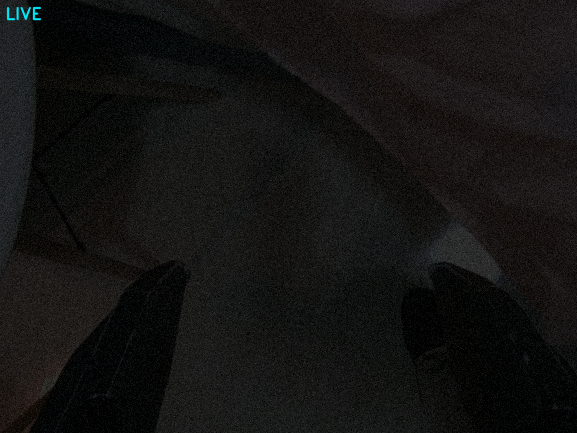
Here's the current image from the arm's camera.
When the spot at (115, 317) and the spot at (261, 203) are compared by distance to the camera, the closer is the spot at (115, 317).
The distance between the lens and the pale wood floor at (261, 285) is 26.8 in.
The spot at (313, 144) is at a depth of 26.1 in.
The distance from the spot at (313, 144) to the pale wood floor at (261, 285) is 9.7 in.
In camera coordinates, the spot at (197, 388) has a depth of 27.9 in.
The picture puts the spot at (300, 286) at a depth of 26.1 in.
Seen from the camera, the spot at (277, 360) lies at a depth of 26.4 in.
